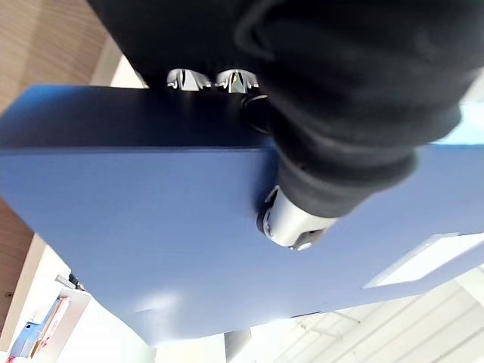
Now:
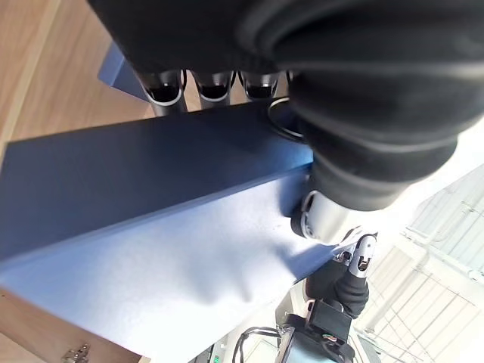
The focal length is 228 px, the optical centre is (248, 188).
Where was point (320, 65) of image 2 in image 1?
on the gripper
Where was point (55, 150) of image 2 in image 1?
moved
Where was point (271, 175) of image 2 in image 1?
moved
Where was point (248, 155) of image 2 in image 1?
moved
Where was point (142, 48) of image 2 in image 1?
on the gripper
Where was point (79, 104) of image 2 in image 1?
out of view
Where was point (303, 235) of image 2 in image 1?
on the gripper
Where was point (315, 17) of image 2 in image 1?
on the gripper
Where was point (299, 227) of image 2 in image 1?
on the gripper
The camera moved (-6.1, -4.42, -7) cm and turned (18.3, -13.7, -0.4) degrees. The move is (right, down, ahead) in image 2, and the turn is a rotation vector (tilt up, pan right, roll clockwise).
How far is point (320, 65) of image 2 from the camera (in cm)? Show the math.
Same point in image 1: it moves with the camera, so can't triangulate
Estimated depth ≈ 5.0 cm
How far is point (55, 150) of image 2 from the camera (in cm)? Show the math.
Same point in image 1: it moved, so can't triangulate
Estimated depth ≈ 6.7 cm
